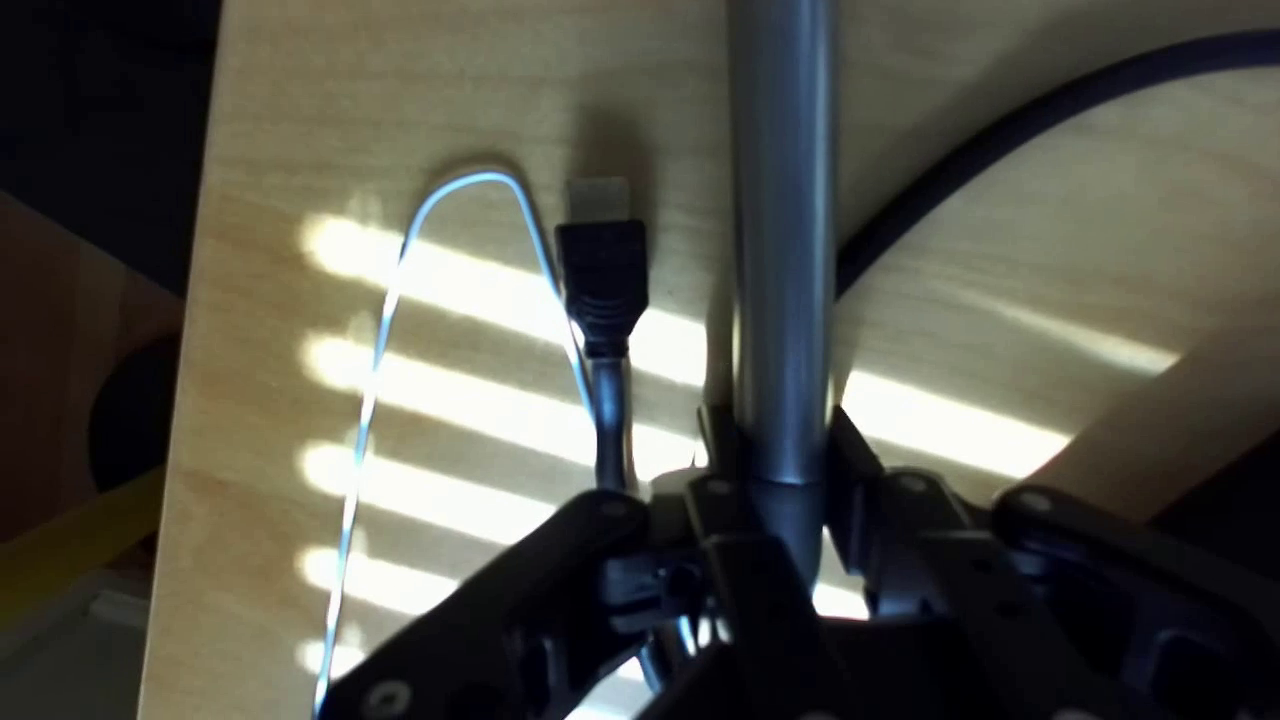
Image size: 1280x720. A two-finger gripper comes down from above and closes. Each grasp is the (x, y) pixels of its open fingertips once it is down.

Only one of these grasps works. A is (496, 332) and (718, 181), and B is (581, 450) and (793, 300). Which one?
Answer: A

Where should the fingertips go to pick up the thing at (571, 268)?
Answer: [[490, 326], [733, 301]]

